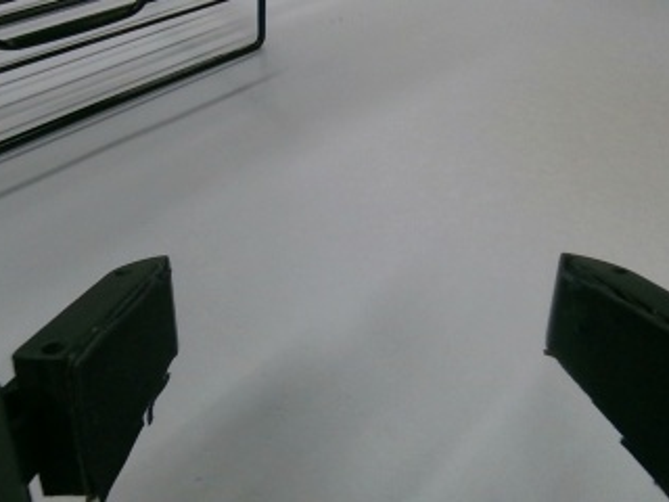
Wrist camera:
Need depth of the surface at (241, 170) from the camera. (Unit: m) 0.193 m
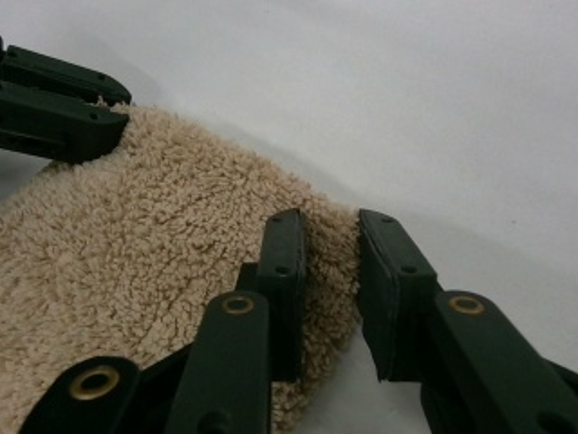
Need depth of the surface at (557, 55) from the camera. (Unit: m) 0.123 m
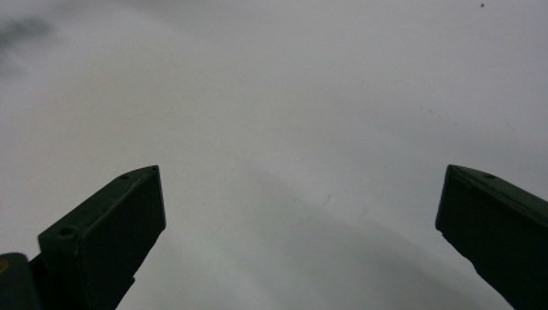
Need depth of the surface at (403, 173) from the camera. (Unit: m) 0.141 m
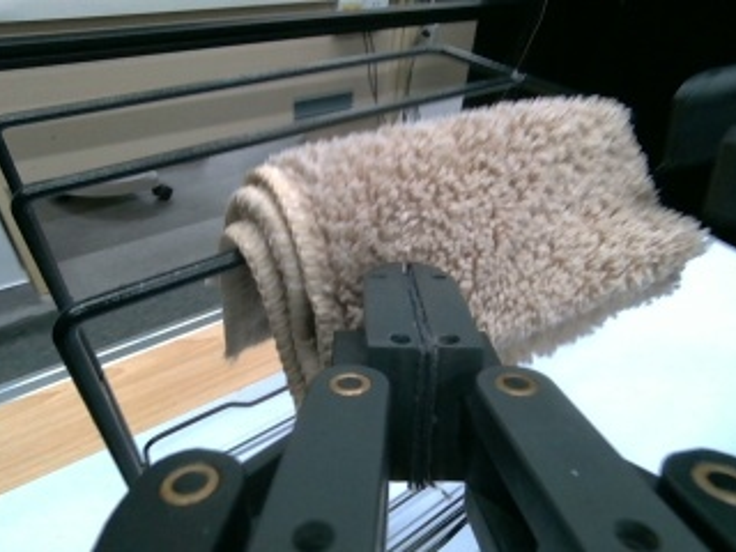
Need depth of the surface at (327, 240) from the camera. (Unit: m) 0.118 m
